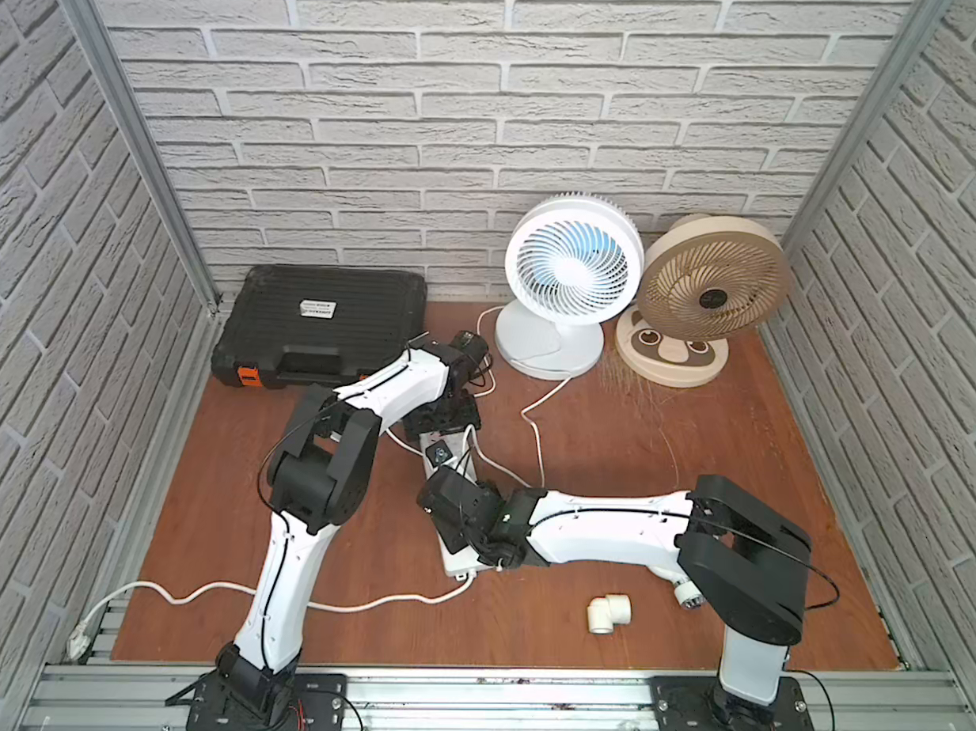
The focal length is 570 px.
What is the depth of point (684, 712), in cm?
74.9
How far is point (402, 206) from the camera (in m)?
1.09
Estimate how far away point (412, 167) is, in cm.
102.6
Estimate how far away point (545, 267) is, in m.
0.92
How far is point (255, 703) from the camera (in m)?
0.65
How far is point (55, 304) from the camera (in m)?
0.78
